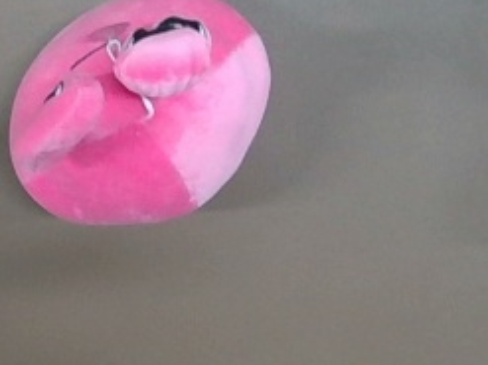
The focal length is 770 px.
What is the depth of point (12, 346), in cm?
65.4
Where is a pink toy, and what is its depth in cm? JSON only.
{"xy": [139, 107], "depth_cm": 43.6}
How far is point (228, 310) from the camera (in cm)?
63.6
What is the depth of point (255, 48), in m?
0.510
